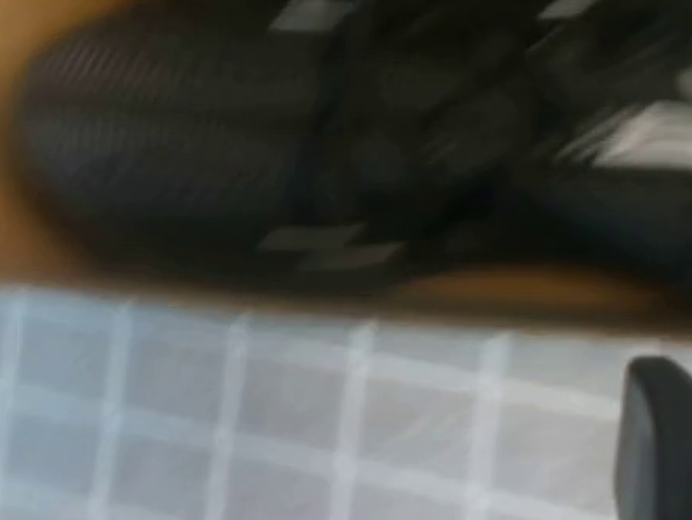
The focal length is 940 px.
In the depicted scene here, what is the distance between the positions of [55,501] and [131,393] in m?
0.053

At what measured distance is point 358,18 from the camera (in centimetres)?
26.2

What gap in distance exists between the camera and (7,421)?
1.273 feet

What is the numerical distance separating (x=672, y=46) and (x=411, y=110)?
70 millimetres

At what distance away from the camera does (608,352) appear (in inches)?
12.40

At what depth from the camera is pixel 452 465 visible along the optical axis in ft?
1.080

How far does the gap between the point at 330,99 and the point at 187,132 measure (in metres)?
0.039

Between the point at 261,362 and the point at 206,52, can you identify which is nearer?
the point at 206,52

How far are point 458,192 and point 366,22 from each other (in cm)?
5.7

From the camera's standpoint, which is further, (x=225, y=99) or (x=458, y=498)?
(x=458, y=498)

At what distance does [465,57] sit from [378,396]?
137 millimetres

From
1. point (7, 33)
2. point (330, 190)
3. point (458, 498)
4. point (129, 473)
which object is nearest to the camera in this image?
point (330, 190)

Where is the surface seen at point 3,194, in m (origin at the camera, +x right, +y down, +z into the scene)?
(-0.097, -0.019, 0.274)

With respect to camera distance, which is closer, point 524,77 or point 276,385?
point 524,77

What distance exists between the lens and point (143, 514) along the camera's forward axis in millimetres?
367

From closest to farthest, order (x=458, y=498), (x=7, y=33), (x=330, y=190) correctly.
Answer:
(x=330, y=190), (x=7, y=33), (x=458, y=498)

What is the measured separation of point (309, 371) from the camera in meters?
0.348

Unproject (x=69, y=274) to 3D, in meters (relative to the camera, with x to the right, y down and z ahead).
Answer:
(-0.073, 0.004, 0.253)

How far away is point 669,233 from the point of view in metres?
0.225

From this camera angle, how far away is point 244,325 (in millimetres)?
358

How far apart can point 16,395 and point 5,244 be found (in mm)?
137

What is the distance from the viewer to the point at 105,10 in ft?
1.120

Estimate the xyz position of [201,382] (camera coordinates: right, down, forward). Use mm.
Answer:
(-55, 47, 362)
